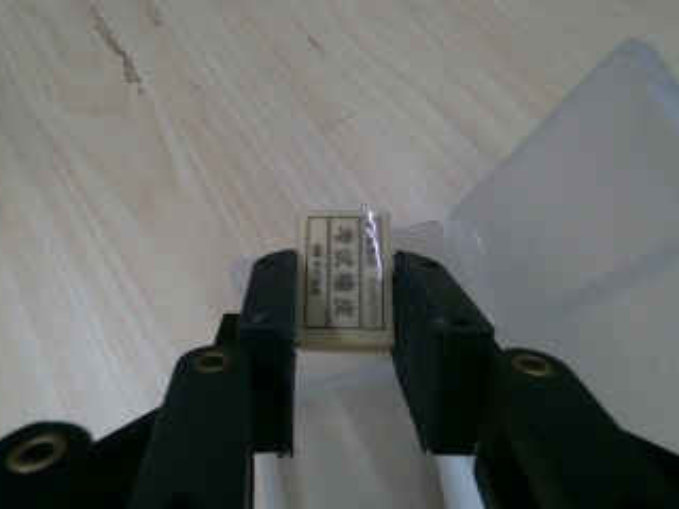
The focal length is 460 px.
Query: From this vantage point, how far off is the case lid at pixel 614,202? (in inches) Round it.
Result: approx. 4in
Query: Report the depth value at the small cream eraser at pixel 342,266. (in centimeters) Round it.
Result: approx. 9cm
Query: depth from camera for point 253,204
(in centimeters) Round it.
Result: approx. 18cm
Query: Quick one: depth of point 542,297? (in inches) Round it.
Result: approx. 5in
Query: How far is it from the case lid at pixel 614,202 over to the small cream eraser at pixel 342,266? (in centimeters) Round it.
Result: approx. 6cm
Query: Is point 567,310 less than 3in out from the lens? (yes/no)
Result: no
